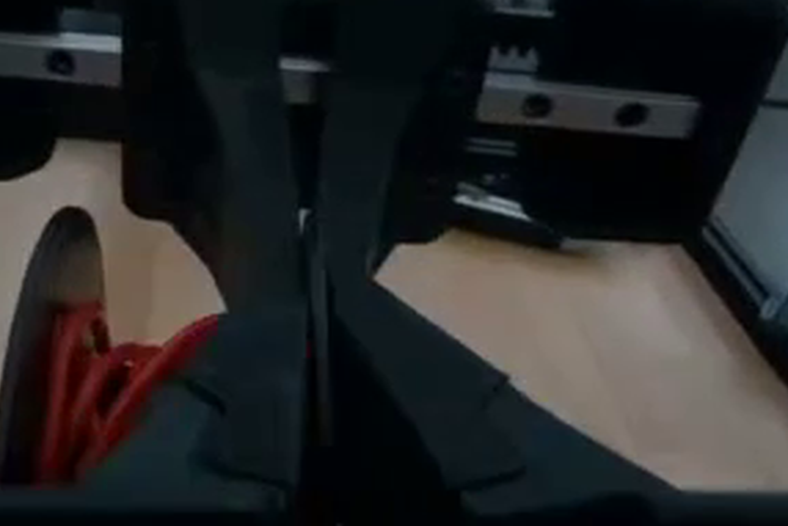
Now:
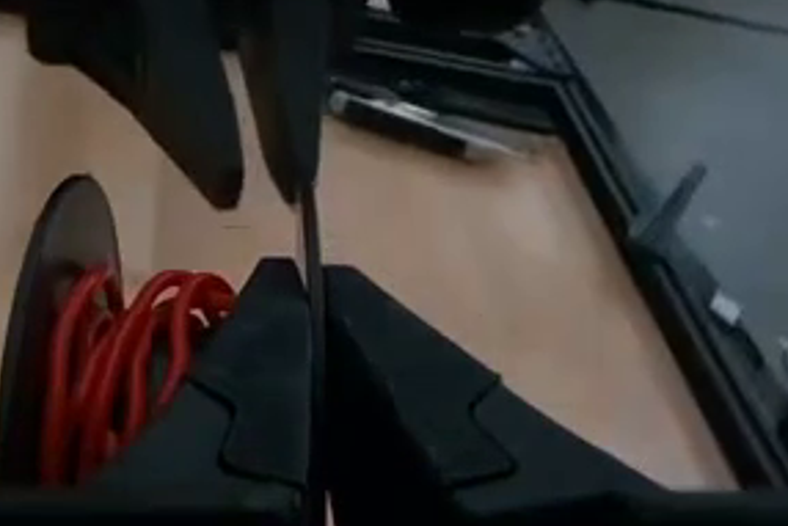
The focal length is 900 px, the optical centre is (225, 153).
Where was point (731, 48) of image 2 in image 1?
out of view
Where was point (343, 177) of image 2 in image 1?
[431, 273]
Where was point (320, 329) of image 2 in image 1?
on the gripper
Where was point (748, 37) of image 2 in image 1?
out of view
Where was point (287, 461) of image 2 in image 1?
on the gripper
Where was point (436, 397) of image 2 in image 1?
on the gripper
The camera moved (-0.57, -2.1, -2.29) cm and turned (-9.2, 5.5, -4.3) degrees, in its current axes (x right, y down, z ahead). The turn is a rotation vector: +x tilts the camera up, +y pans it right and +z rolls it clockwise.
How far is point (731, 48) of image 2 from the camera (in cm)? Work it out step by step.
Match in image 1: out of view, so can't triangulate
Depth by eye ~ 285.9 cm
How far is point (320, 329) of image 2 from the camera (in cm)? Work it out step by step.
Match in image 1: it moves with the camera, so can't triangulate
Depth by eye ~ 8.5 cm
